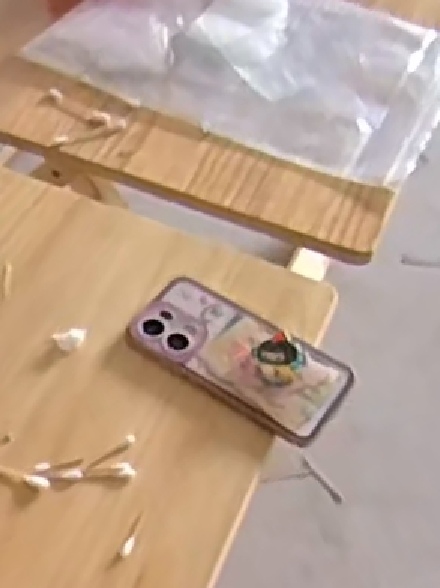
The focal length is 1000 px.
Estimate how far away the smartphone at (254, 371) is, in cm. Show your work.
Edges: (149, 301), (334, 413)
Real span parallel to the image plane ≈ 16.1 cm
Apparent span = √((334 − 149)² + (413 − 301)²) = 216 px
Depth = focal length × real span ÷ apparent span = 1000 × 16.1 ÷ 216 = 74.5 cm
